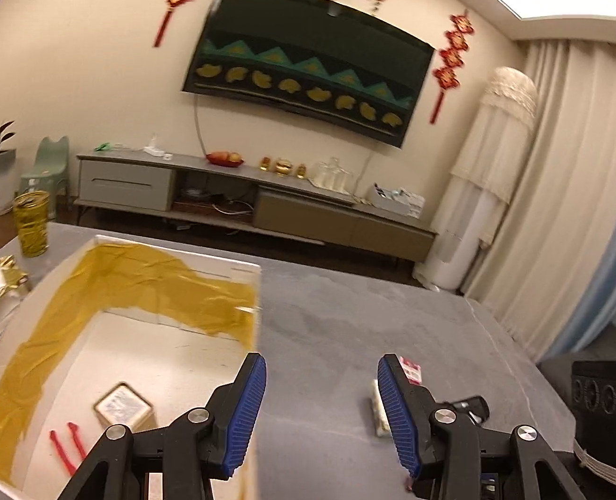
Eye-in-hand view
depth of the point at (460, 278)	75 in.
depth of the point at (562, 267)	49 in.
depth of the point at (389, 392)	4 in.
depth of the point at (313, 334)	17 in.
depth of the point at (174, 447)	2 in.
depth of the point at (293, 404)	12 in.
